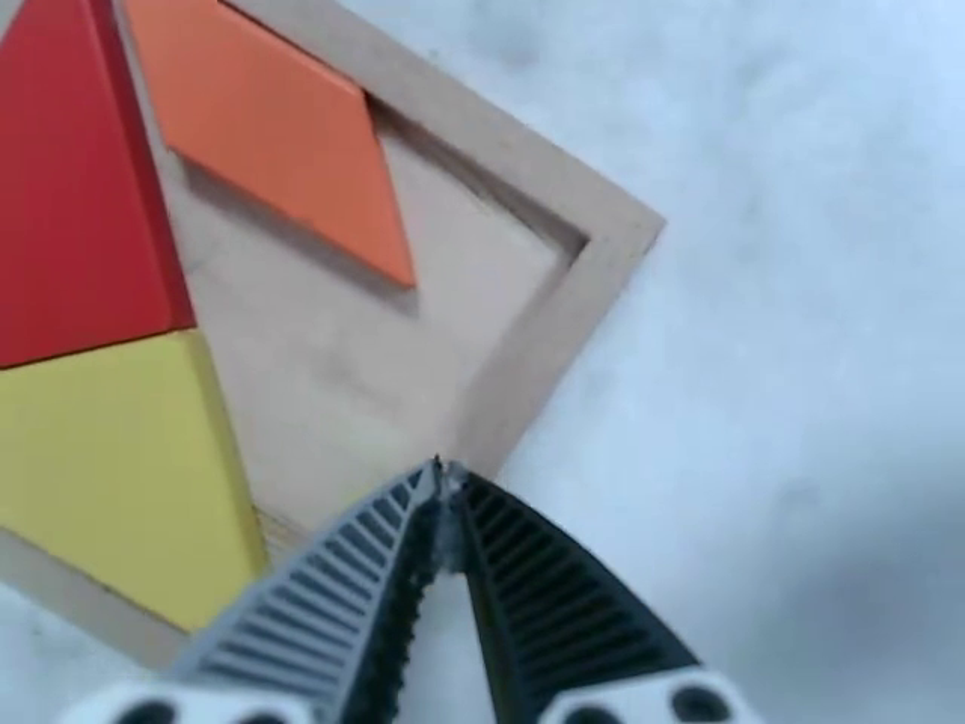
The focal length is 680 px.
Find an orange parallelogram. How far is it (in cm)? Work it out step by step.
Location: (278, 130)
Edge pixels: (240, 191), (319, 62)
Span in the image = √((319 − 240)² + (191 − 62)²) = 151 px
Real span ≈ 2.5 cm
Depth = focal length × real span / span in the image = 680 × 2.5 / 151 = 11.3 cm
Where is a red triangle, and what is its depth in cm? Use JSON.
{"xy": [76, 181], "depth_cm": 11.3}
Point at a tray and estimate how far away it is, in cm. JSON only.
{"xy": [596, 266], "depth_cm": 11.5}
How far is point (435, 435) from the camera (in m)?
0.123
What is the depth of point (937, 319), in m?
0.117
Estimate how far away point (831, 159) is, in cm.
11.3
